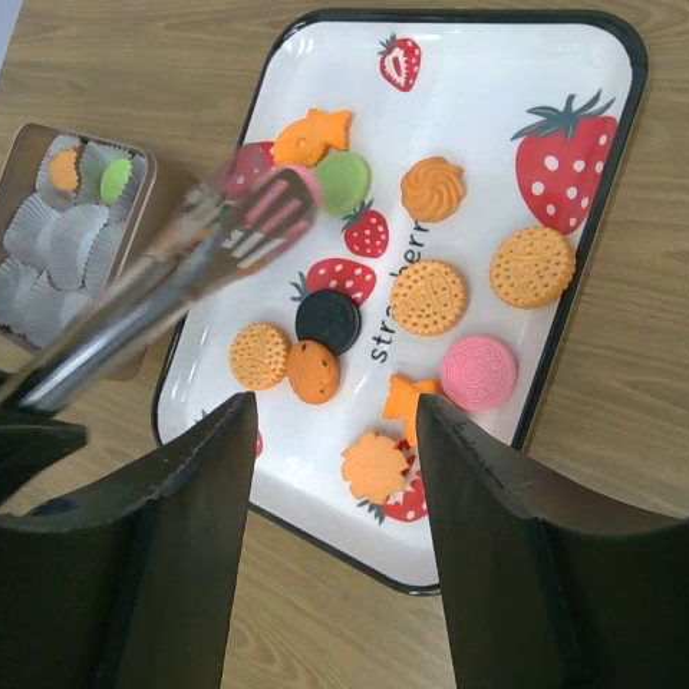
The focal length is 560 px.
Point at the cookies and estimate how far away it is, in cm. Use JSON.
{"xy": [429, 296], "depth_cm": 34.1}
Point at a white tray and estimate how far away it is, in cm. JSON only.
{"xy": [485, 115], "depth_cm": 35.0}
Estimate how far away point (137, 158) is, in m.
0.459
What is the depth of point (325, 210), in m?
0.390
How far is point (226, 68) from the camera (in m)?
0.463
